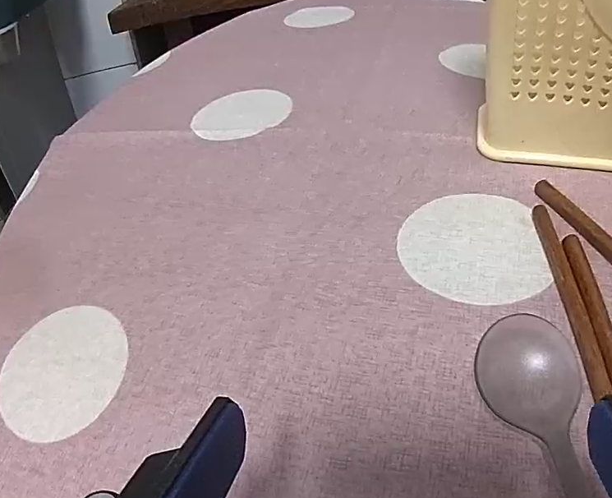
The difference in camera distance, point x=369, y=6 minus point x=423, y=491, is 340 mm.
The camera is separated from point x=438, y=432 by 148 mm.
In this image, the depth of point x=295, y=449 is roughly 153 mm.
